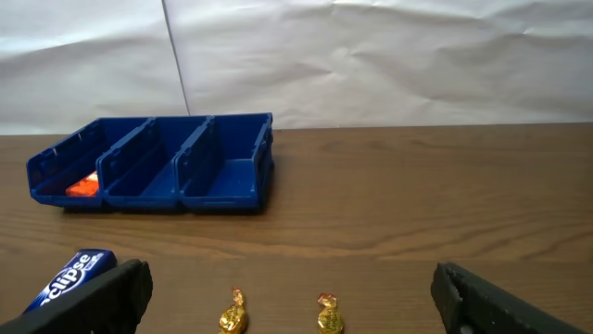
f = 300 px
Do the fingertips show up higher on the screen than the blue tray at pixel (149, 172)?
No.
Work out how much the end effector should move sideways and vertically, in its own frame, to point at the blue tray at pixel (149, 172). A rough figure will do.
228 mm to the left, 148 mm down.
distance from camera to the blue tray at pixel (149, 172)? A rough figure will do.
462 mm.
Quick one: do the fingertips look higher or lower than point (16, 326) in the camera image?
Higher.
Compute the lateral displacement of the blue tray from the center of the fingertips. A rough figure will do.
228 mm to the left.
